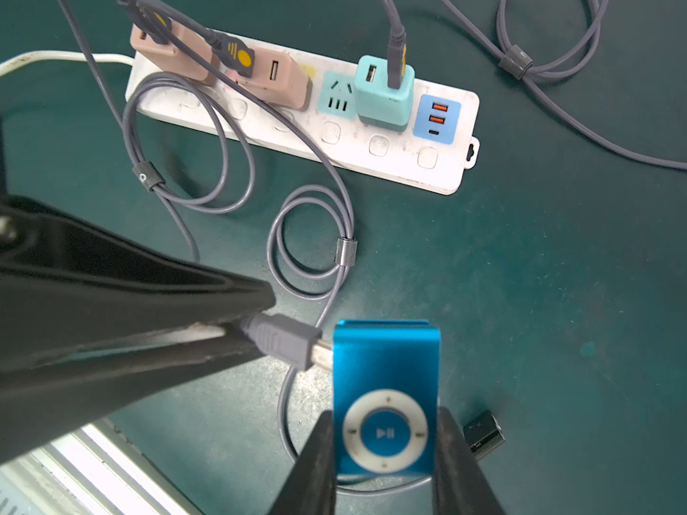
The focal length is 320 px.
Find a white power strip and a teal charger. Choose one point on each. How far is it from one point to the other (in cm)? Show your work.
White power strip: pixel (401, 157), depth ≈ 26.6 cm
Teal charger: pixel (382, 102), depth ≈ 22.7 cm
Difference across the image ≈ 3.1 cm
Depth difference = 26.6 - 22.7 = 3.9 cm
Distance = √(difference across the image² + depth difference²) = √(3.1² + 3.9²) = 5.0 cm
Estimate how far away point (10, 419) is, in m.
0.061
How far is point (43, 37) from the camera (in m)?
0.322
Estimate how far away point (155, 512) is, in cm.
29.6
